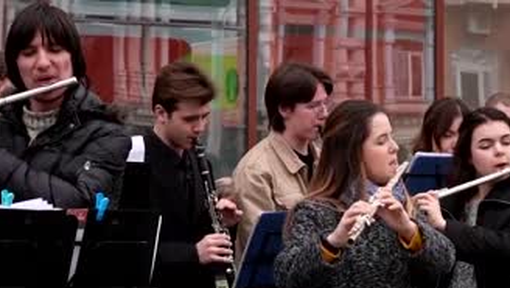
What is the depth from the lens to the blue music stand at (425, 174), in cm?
727.3
